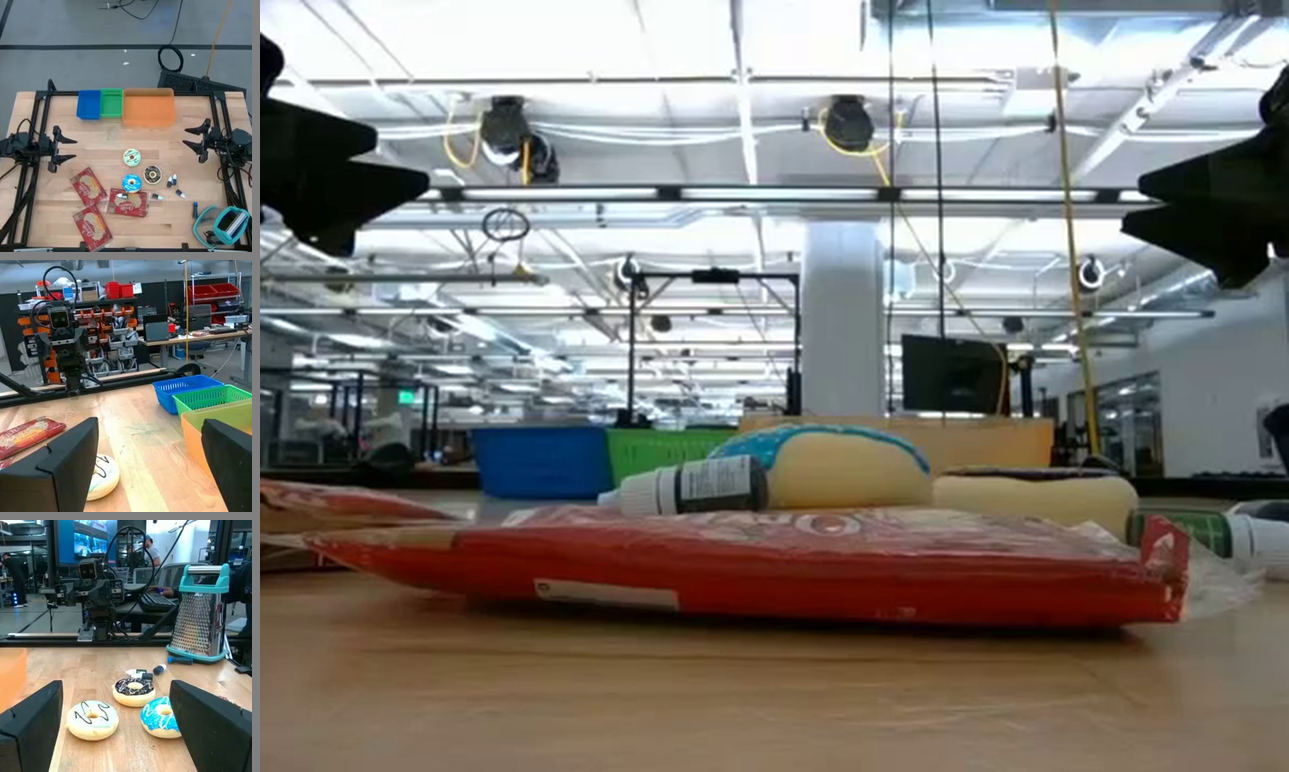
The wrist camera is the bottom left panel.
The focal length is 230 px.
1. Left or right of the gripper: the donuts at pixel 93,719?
left
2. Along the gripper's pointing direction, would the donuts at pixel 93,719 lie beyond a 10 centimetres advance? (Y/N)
Y
